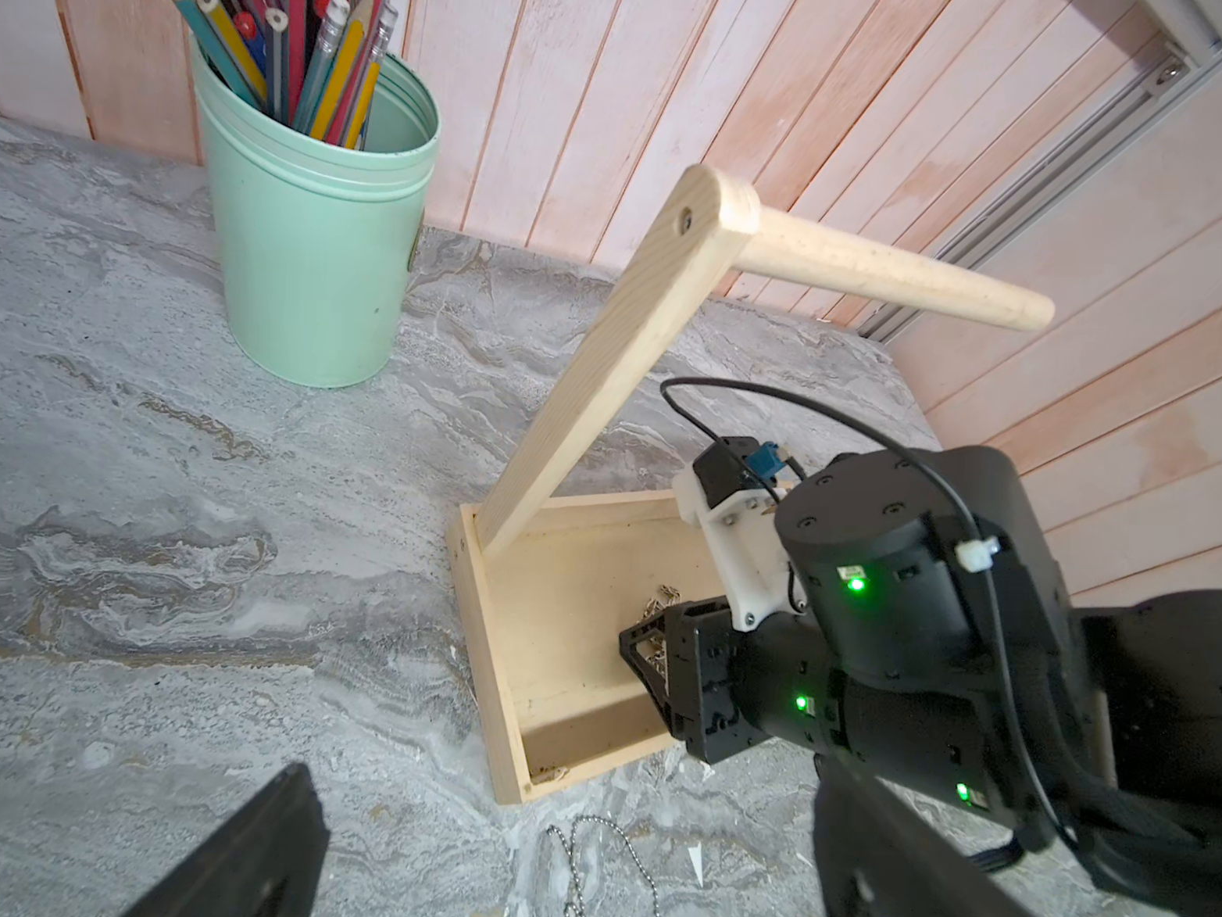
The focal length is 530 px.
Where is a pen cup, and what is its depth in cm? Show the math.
Location: (316, 206)
Endpoints: (213, 212), (419, 225)
Size in pixels = sqrt((419 - 213)**2 + (225 - 212)**2) = 206 px
Physical size ~ 10.2 cm
Distance = focal length * physical size / size in pixels = 530 * 10.2 / 206 = 26.2 cm
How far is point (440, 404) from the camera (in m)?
0.378
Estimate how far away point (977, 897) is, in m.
0.061
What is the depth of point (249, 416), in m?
0.317
